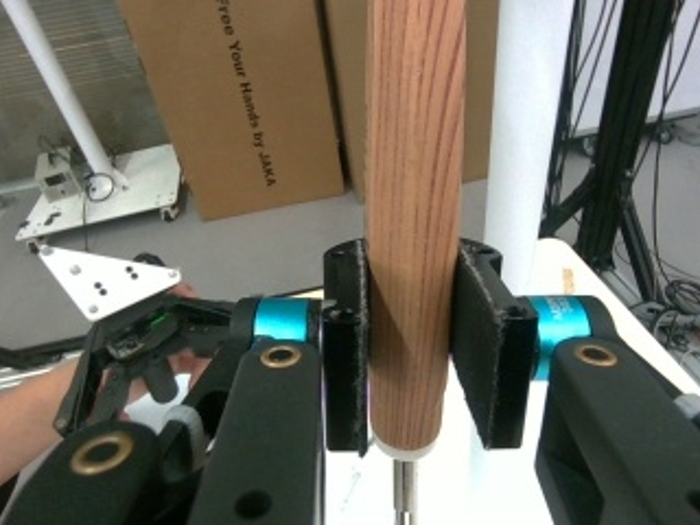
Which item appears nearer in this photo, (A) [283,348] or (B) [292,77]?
(A) [283,348]

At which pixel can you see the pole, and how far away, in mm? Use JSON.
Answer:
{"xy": [528, 119], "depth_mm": 137}

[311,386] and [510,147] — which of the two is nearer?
[311,386]

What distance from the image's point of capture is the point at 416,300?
91mm

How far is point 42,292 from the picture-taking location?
1.794m

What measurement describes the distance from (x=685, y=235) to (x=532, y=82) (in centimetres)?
173.8

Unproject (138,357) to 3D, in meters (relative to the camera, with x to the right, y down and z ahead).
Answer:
(-0.153, 0.069, 0.346)

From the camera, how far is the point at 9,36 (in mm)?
2011

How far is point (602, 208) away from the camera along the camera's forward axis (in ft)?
4.222

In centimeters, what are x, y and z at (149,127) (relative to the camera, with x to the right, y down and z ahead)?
(-94.4, -63.6, 225.5)

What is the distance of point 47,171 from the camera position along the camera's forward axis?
82.43 inches

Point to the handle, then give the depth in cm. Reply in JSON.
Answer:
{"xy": [414, 219], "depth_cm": 8.5}

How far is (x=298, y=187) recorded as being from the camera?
1.918m

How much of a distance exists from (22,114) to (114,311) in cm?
240.5

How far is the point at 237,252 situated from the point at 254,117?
49.6cm

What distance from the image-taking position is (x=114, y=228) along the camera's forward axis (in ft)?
6.529

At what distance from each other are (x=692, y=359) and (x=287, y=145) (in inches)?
56.86

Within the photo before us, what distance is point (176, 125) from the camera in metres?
1.691

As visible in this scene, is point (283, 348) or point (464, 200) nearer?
point (283, 348)
